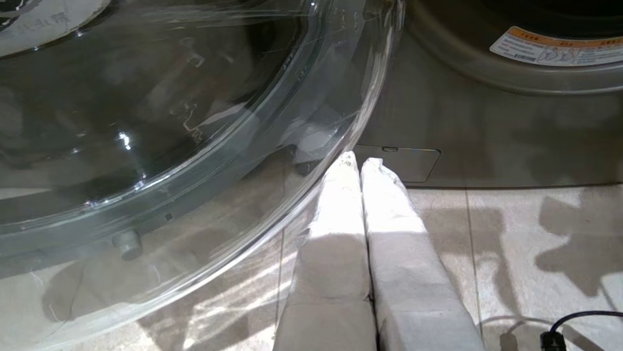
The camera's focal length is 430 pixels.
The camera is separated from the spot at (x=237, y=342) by 67 centimetres.
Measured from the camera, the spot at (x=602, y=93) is 54 centimetres away.
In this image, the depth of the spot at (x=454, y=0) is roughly 47 centimetres.
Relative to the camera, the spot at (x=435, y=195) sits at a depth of 79 centimetres.
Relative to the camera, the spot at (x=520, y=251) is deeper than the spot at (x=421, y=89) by 19 centimetres.
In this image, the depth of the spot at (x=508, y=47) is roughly 52 centimetres.
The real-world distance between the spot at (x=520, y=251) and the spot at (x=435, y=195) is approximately 17 centimetres.
